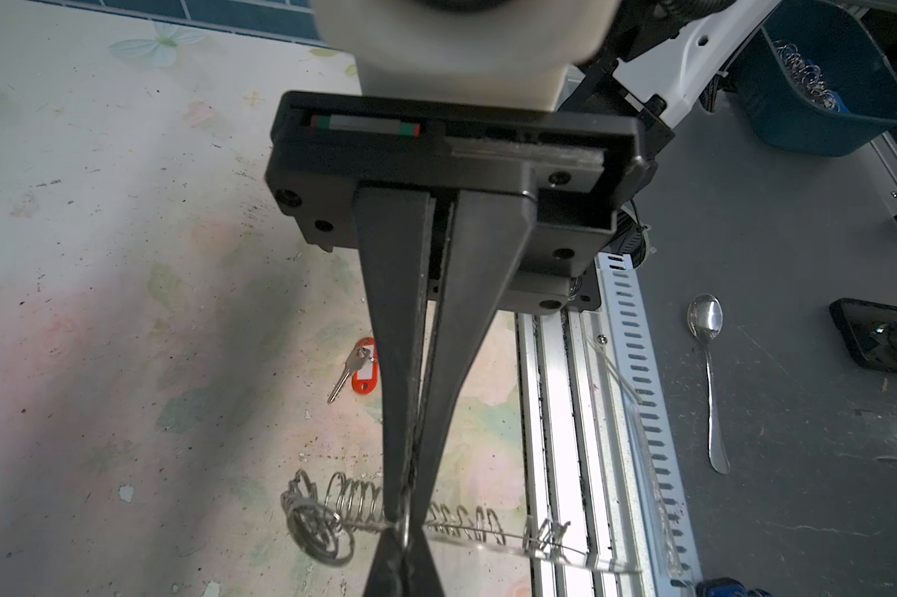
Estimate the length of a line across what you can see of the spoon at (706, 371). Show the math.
Actual size ~ 15.5 cm
Edge pixels: (703, 294), (711, 465)
Size in pixels = sqrt((711 - 703)**2 + (465 - 294)**2) = 171 px
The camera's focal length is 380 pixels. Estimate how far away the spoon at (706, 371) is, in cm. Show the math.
Depth = focal length * actual size / size in pixels = 380 * 15.5 / 171 = 34.4 cm
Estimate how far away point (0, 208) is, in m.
0.356
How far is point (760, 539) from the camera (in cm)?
31.2
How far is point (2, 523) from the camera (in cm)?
25.8
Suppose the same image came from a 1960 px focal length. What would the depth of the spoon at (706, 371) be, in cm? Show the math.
Depth = focal length * actual size / size in pixels = 1960 * 15.5 / 171 = 177.7 cm
